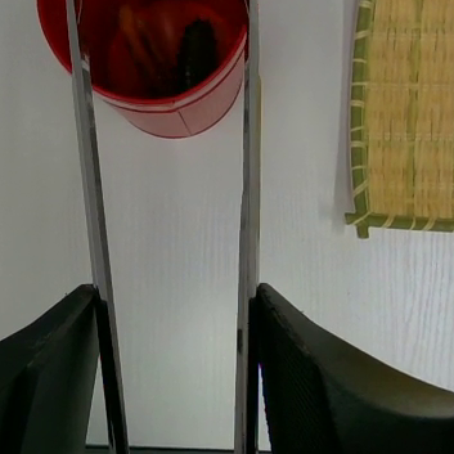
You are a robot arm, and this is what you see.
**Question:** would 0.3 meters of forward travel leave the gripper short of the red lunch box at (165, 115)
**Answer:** No

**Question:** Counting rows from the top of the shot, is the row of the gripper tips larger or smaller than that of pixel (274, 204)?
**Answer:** Larger

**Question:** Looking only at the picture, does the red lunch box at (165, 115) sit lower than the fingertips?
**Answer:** No

